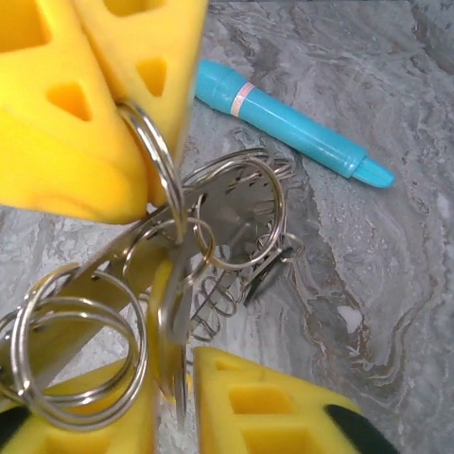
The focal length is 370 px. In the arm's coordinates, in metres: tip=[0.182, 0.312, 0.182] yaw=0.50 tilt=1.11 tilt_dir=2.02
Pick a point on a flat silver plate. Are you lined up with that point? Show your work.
Flat silver plate: at (64, 317)
Going straight down, the gripper lands at: (147, 452)
Gap right in the image ≈ -0.028 m
Gap up in the image ≈ 0.006 m
Image right, in the arm's axes = (cos(yaw), sin(yaw)) = (cos(0.50), sin(0.50)) = (0.878, 0.479)
Image up, in the arm's axes = (-sin(yaw), cos(yaw)) = (-0.479, 0.878)
Move = gap right × image right + gap up × image up = -0.028 × (0.878, 0.479) + 0.006 × (-0.479, 0.878) = (-0.027, -0.008) m
New position = tip + move = (0.182, 0.312) + (-0.027, -0.008) = (0.155, 0.304) m
Length of the move = √((-0.027)² + (-0.008)²) = 0.028 m
Lined up (within 0.02 m)? 0.028 ≥ 0.02, so no
